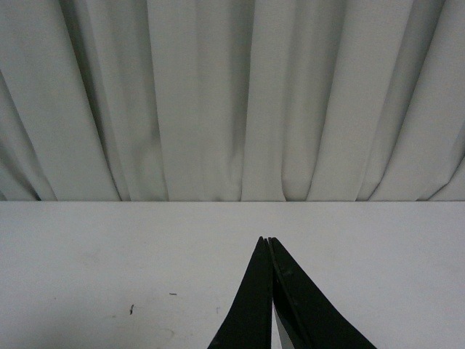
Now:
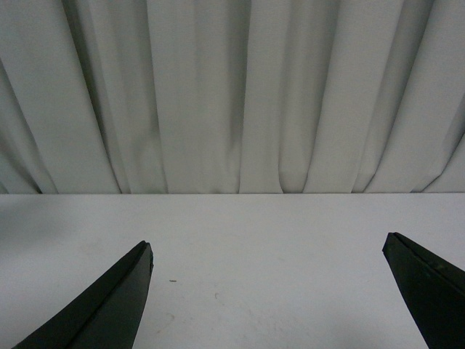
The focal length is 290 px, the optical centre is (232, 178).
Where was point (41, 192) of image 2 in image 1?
[40, 199]
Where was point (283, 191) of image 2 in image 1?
[286, 199]
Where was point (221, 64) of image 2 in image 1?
[224, 70]
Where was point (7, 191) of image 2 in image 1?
[6, 198]
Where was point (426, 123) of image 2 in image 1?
[434, 131]
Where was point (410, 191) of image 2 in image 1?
[416, 199]
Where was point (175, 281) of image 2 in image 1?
[175, 294]
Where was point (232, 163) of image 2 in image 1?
[234, 170]
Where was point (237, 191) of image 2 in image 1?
[239, 199]
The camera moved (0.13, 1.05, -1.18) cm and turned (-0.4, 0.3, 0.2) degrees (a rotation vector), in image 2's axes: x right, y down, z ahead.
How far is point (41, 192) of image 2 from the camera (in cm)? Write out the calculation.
In image 1: (40, 199)
Lens distortion: small
With the camera's turn undone = (40, 199) rotated by (0.4, -0.3, -0.2) degrees = (38, 198)
Parallax in y = 198 - 192 = 6 px, too small to triangulate
Estimated depth ≈ 59.8 cm
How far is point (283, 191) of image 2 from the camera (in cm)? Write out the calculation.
In image 1: (286, 199)
Lens distortion: small
With the camera's turn undone = (286, 199) rotated by (0.4, -0.3, -0.2) degrees = (284, 197)
Parallax in y = 197 - 191 = 6 px, too small to triangulate
Estimated depth ≈ 59.6 cm
